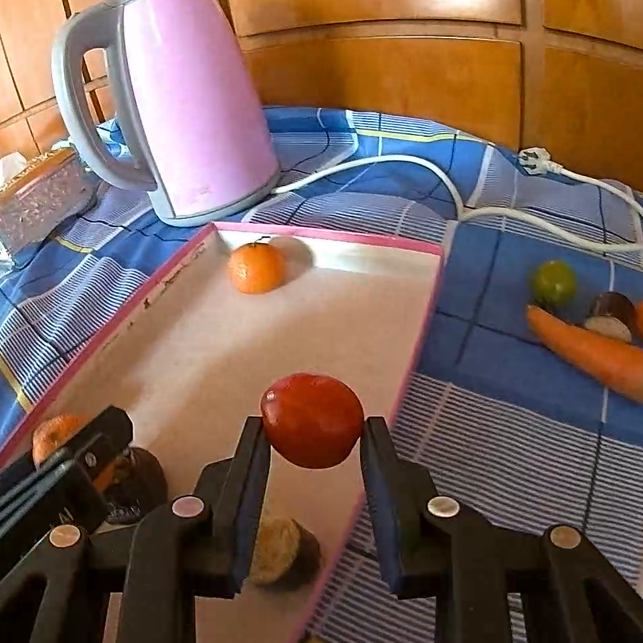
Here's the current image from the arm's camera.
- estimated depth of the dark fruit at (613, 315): 200 millimetres.
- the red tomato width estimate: 29 millimetres.
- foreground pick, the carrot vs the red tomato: The red tomato.
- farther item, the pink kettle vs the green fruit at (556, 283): The pink kettle.
